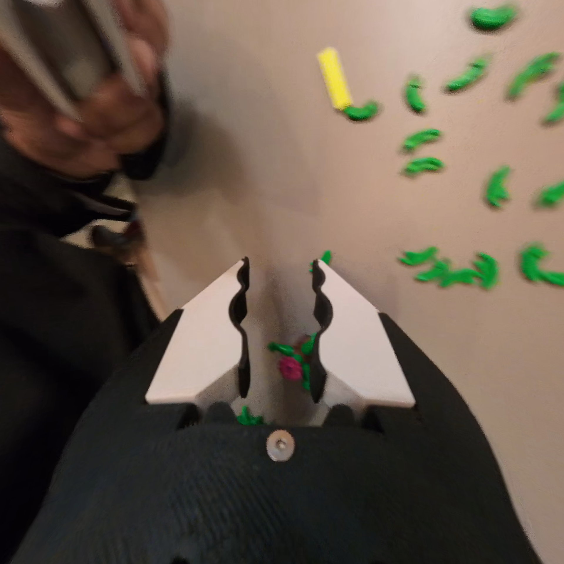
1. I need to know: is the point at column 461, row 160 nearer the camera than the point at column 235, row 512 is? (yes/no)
No.
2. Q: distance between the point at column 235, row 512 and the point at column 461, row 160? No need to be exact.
7in.
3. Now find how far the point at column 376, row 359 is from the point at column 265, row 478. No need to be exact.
2in.
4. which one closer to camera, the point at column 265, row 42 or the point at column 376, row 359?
The point at column 376, row 359.
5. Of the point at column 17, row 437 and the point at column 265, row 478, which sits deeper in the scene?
The point at column 17, row 437.
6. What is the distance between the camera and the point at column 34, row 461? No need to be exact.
6in.
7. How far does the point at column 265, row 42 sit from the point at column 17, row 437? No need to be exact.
12in.
